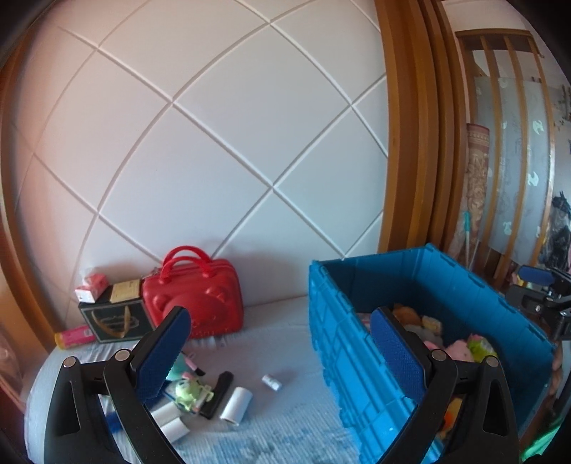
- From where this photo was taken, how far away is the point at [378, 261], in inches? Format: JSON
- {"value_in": 22.2}
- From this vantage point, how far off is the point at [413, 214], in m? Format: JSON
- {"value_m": 0.775}
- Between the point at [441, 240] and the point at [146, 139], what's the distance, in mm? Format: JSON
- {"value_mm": 1302}
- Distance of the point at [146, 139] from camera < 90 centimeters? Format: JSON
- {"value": true}
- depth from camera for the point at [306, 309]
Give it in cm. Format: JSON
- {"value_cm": 80.6}
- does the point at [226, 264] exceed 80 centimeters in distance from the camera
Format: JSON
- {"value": false}
